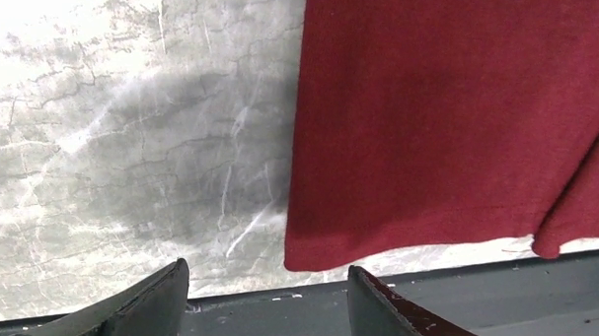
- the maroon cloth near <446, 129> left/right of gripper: right
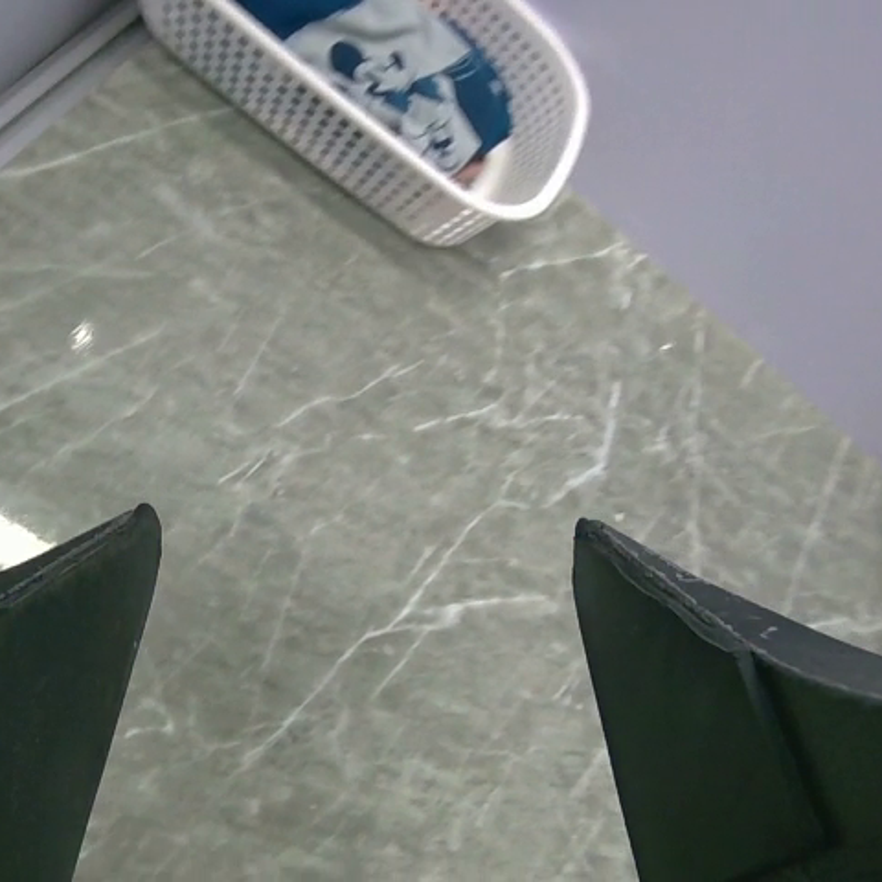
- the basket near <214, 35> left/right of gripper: left
